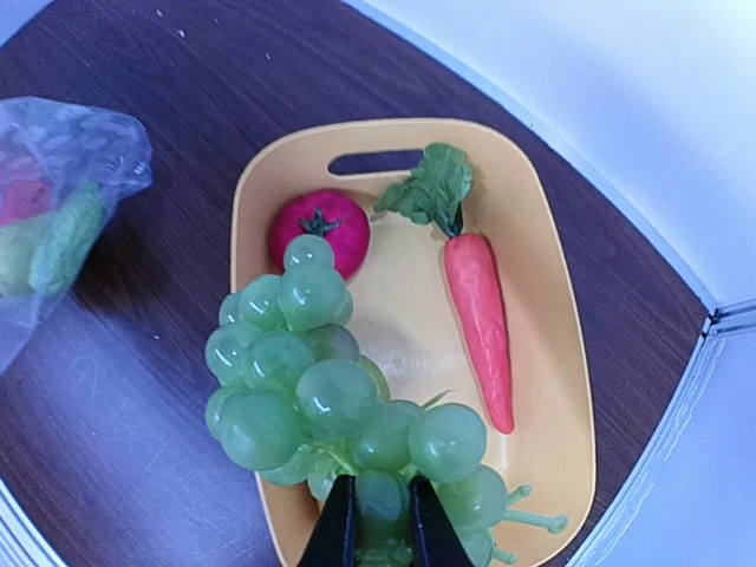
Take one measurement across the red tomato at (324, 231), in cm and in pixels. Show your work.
Real size ≈ 7.4 cm
Opposite edges: (273, 225), (369, 238)
Size in pixels = √((369 − 273)² + (238 − 225)²) = 97 px
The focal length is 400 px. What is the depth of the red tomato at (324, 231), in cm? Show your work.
Depth = focal length × real size / size in pixels = 400 × 7.4 / 97 = 30.5 cm
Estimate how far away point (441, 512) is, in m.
0.07
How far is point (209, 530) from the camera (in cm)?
28.7
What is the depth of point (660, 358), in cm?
36.8
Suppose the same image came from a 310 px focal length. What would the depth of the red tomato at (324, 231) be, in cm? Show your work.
Depth = focal length × real size / size in pixels = 310 × 7.4 / 97 = 23.6 cm
